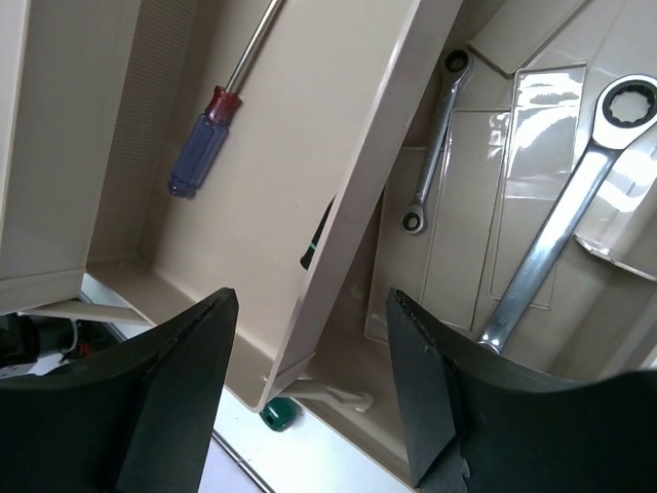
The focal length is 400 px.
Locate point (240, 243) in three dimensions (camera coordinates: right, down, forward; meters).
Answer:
(-0.054, -0.005, 0.248)

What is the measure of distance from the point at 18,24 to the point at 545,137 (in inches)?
11.26

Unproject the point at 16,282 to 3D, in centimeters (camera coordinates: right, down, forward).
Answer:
(-14.9, 1.4, 18.9)

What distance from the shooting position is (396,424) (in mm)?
265

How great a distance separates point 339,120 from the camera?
0.206 m

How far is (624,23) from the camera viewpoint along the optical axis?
0.791ft

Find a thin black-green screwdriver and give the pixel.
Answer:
(317,234)

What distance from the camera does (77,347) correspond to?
0.549 meters

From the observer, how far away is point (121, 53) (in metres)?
0.186

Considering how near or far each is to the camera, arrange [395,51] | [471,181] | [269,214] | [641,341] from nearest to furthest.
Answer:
[395,51] → [641,341] → [269,214] → [471,181]

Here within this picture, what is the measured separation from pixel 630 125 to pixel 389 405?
23.5 centimetres

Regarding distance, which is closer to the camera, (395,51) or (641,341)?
(395,51)

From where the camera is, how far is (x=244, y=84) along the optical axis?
23.4 cm

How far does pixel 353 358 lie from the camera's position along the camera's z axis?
31.7 cm

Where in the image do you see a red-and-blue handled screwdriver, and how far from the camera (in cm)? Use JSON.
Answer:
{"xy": [199, 144], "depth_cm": 24.2}

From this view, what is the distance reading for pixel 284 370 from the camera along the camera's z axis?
0.203m

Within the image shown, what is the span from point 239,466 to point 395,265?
29.7 centimetres

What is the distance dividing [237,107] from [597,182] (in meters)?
0.230

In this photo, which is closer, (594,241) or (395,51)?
(395,51)
